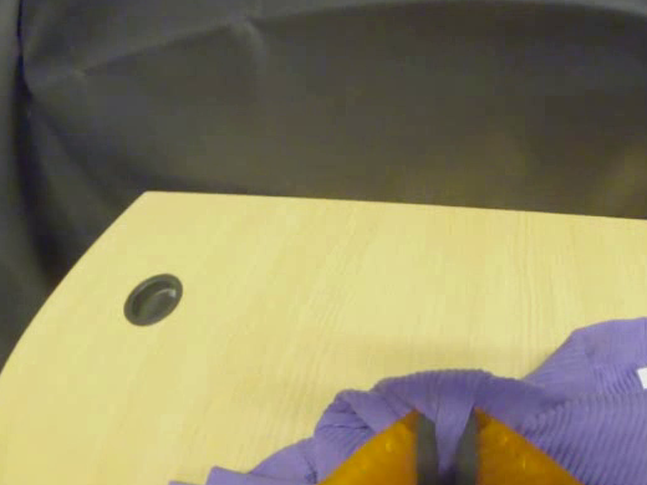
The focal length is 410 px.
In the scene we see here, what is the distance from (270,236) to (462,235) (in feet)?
0.543

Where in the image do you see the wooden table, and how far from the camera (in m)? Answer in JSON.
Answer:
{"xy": [346, 275], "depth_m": 0.296}

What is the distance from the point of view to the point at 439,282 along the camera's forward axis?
10.51 inches

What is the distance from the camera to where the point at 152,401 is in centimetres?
23.8

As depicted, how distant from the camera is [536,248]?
0.880 feet

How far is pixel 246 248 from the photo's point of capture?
34.8 centimetres

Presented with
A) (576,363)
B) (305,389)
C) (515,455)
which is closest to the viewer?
(515,455)

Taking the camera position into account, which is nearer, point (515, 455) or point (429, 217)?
point (515, 455)

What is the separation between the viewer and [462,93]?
0.258 meters

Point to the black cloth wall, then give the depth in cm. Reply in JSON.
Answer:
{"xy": [446, 64], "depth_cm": 24.8}

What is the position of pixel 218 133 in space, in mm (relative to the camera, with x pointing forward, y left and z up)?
(400, 117, 126)

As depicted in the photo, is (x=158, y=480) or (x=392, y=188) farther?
(x=392, y=188)

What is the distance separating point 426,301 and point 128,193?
473 millimetres

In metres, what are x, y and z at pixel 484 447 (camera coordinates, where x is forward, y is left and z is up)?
(0.101, -0.045, -0.073)

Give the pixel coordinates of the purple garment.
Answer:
(645, 437)

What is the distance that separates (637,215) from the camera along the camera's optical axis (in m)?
0.254

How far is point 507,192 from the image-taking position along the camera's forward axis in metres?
0.297

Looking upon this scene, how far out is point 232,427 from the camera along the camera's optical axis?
21.6cm

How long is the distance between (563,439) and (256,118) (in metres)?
0.372

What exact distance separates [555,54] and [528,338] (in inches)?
8.54
